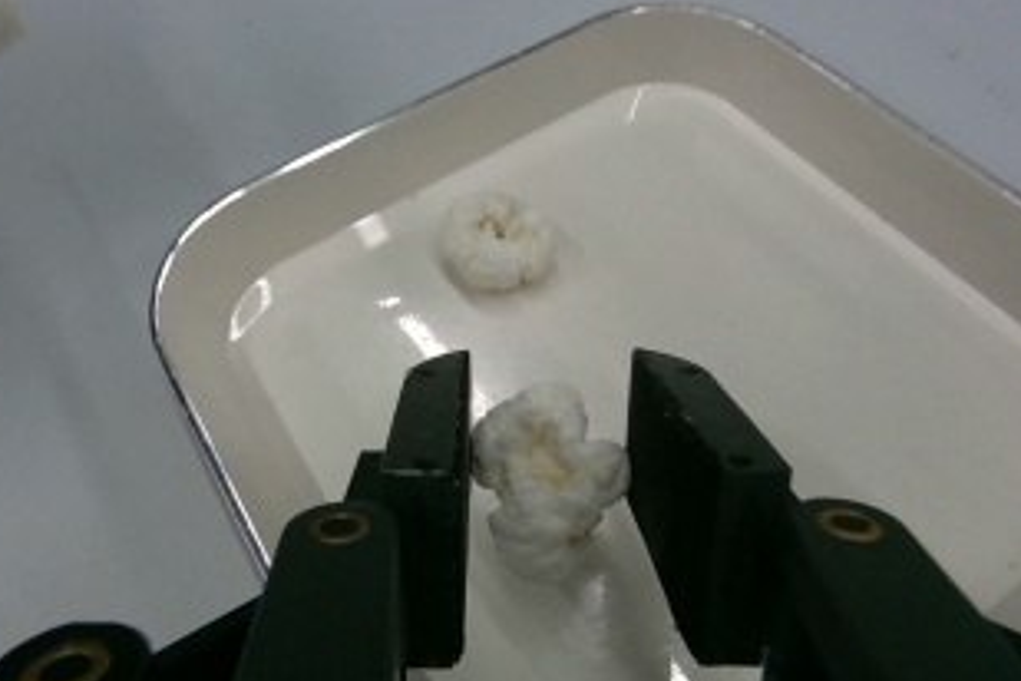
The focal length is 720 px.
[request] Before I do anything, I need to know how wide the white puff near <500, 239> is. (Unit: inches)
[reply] 0.9 inches wide.
